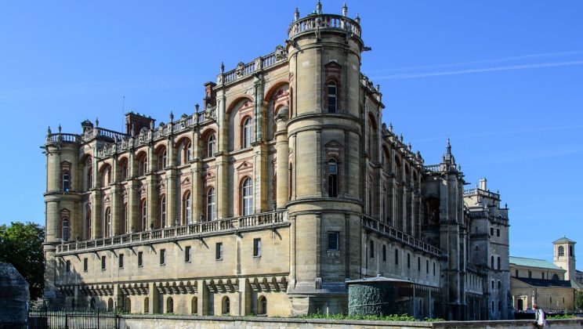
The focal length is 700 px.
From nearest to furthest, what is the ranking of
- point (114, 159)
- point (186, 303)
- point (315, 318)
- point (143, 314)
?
1. point (315, 318)
2. point (143, 314)
3. point (186, 303)
4. point (114, 159)

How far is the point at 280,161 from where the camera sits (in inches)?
1987

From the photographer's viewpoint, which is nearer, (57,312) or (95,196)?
(57,312)

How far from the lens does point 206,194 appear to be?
6091cm

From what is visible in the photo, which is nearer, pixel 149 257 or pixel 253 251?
pixel 253 251

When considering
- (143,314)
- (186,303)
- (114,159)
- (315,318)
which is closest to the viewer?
(315,318)

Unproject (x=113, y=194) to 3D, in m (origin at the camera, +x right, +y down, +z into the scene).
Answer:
(-18.41, 3.12, 71.94)

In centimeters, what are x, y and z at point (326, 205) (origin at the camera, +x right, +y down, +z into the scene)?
(221, 261, 4419)

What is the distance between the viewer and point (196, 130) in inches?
2408

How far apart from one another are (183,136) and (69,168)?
2061 cm

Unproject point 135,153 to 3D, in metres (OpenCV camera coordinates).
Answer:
(-15.64, -1.14, 70.06)

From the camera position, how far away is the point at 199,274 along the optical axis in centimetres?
5334

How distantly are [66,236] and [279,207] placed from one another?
1438 inches

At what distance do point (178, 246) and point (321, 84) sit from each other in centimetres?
1912

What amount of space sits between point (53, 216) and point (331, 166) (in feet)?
139

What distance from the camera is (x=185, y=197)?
208 feet

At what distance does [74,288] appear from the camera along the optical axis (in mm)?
70312

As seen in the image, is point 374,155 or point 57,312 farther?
point 374,155

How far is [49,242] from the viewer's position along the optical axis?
7506 centimetres

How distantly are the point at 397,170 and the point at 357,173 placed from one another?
82.2 feet

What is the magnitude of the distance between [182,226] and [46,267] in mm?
27115

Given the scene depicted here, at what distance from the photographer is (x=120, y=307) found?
63250mm

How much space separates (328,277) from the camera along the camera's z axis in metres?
43.4
